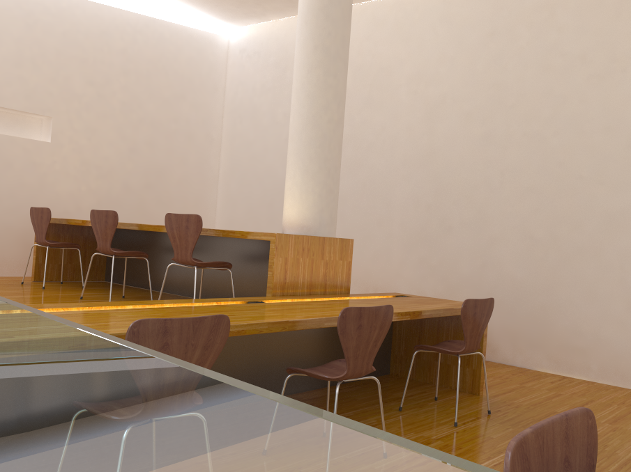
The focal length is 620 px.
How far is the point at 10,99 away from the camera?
238 inches

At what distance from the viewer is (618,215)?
4.81 m

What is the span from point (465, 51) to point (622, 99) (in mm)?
1522

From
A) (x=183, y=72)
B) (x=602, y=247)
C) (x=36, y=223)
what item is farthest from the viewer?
(x=183, y=72)

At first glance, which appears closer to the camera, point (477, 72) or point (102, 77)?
point (477, 72)

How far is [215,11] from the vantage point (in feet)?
24.2

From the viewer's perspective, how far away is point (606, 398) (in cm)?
431

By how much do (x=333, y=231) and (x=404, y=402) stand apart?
1493 millimetres

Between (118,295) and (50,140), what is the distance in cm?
217

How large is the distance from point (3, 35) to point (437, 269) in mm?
4727

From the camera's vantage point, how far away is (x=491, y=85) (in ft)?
18.3

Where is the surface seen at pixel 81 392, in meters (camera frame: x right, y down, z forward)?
(-0.42, 0.28, 1.11)

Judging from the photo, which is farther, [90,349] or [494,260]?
[494,260]

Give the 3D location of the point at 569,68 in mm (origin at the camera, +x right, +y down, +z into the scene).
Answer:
(2112, -1395, 5120)

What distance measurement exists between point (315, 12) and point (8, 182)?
11.5 feet

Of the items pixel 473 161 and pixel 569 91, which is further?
pixel 473 161

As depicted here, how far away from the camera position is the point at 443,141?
5871mm

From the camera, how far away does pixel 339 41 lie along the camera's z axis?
4.72 m

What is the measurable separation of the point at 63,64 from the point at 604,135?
5.23m

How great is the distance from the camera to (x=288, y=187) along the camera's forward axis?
4.77 meters

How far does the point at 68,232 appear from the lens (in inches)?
236

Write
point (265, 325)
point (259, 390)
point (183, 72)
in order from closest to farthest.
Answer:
point (259, 390) < point (265, 325) < point (183, 72)

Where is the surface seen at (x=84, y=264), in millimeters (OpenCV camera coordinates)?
(-2288, 287, 6148)
